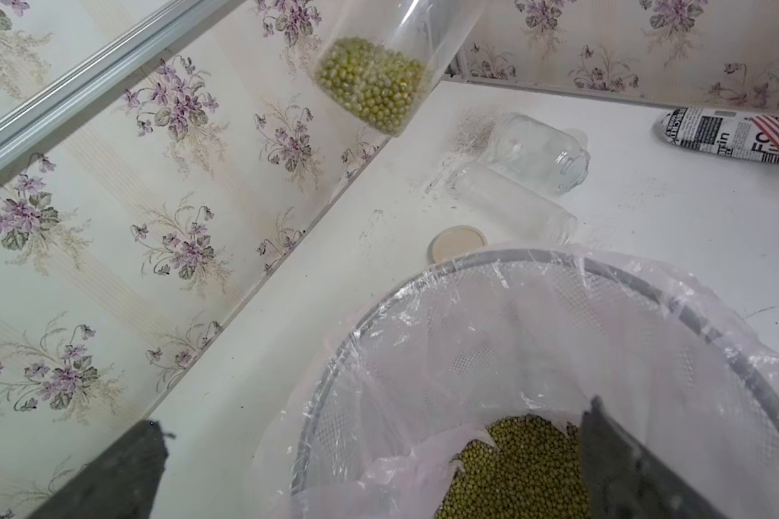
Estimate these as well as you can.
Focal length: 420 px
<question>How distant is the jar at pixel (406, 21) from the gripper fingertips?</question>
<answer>17.7 centimetres</answer>
